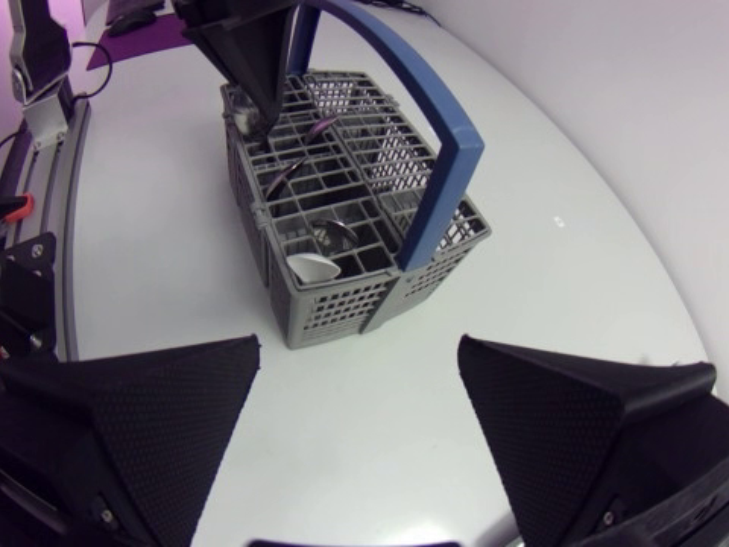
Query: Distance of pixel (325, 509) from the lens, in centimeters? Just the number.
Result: 22.2
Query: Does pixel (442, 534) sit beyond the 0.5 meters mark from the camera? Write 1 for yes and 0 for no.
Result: 0
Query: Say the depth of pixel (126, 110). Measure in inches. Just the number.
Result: 14.8
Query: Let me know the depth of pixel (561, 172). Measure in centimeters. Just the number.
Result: 53.4
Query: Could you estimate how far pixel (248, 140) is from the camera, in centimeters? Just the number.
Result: 22.7
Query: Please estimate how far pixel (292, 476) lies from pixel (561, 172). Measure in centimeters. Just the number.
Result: 61.2
